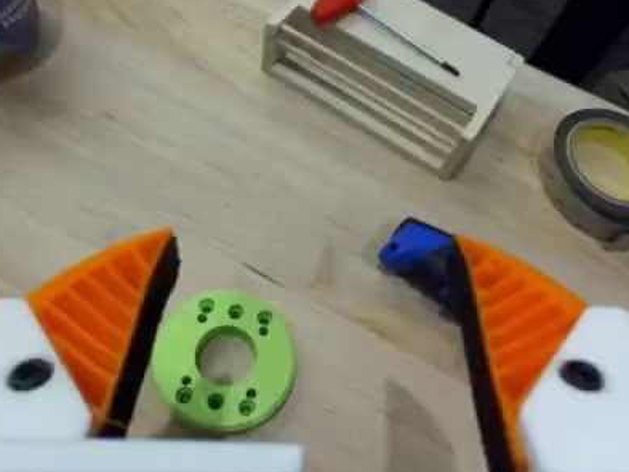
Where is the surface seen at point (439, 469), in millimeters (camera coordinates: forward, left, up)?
(371, -77, -145)

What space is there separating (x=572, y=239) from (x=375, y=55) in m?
0.212

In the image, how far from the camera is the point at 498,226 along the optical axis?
0.463 meters

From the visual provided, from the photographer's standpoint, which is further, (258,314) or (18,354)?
(258,314)

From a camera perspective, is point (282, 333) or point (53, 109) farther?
point (53, 109)

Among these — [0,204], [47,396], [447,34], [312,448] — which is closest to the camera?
[47,396]

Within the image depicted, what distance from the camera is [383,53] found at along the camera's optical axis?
17.88 inches

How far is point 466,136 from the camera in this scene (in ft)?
1.407

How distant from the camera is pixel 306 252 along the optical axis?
1.395 feet

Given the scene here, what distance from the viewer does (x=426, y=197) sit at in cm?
46.4

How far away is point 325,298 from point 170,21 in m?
0.285

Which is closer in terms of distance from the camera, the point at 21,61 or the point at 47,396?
the point at 47,396

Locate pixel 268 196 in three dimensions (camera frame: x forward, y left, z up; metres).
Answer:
(0.441, 0.035, 0.030)

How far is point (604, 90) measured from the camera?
1750mm

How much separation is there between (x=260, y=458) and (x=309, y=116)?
397mm

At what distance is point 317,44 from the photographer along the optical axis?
0.458 metres

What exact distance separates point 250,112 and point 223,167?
58mm

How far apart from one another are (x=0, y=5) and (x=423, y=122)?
326 millimetres

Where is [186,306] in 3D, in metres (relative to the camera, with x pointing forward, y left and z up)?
(0.373, 0.082, -0.045)

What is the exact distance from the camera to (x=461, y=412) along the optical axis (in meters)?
0.390

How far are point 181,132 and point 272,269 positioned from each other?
0.136m

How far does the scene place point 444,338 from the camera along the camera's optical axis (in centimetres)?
41.2

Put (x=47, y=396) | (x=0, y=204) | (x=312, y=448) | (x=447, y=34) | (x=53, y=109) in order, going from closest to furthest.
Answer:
(x=47, y=396)
(x=312, y=448)
(x=0, y=204)
(x=53, y=109)
(x=447, y=34)
